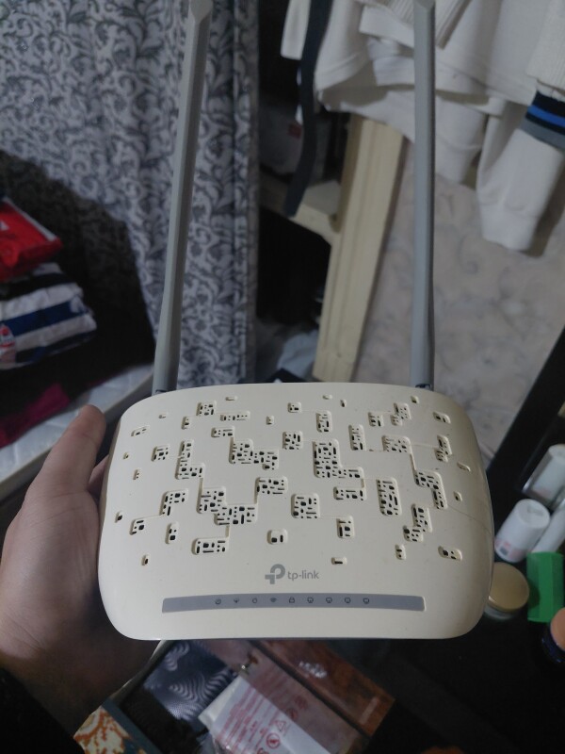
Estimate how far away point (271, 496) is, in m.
0.264
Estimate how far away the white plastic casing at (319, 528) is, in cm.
28.2
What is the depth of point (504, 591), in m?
0.643
